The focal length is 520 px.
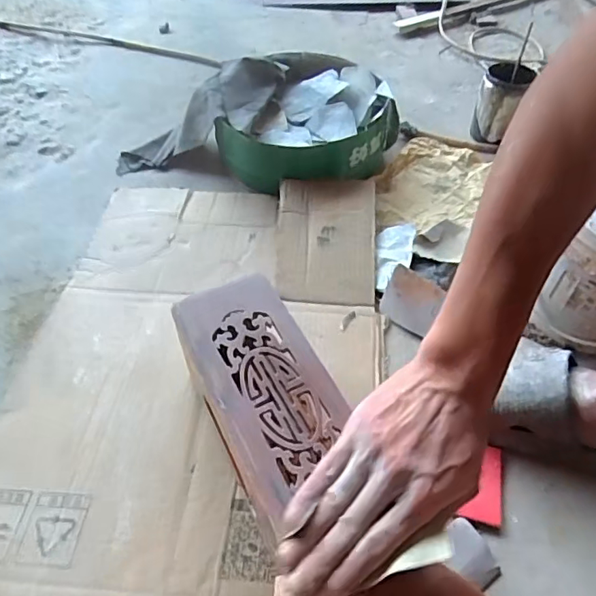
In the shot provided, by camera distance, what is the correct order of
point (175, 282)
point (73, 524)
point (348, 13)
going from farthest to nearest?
point (348, 13) → point (175, 282) → point (73, 524)

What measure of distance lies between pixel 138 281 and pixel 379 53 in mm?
711

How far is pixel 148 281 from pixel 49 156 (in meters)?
0.360

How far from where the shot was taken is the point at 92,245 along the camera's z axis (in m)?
0.706

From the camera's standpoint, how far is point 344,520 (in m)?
0.351

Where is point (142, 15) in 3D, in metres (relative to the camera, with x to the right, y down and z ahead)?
(-0.346, -0.629, 1.113)

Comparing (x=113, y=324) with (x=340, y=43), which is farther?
(x=340, y=43)

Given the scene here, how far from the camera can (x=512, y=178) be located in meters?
0.330

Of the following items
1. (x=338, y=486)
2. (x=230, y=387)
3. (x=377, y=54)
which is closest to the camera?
(x=338, y=486)

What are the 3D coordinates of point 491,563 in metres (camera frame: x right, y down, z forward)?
(0.172, 0.233, 0.473)

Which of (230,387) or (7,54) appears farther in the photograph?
(7,54)

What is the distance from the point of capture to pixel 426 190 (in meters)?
0.771

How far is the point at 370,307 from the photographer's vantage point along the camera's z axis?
63.5 cm

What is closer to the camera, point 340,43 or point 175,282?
point 175,282

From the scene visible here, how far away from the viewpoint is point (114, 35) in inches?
41.45

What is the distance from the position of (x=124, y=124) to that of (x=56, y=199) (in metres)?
0.188

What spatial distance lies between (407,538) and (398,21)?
1082 mm

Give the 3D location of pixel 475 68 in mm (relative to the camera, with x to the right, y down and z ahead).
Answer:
(355, -460, 981)

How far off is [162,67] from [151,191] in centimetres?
38.0

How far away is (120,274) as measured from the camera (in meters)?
0.672

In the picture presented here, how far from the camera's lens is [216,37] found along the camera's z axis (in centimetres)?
105.2

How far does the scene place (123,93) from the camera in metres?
0.933

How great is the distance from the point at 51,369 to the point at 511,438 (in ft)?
1.585
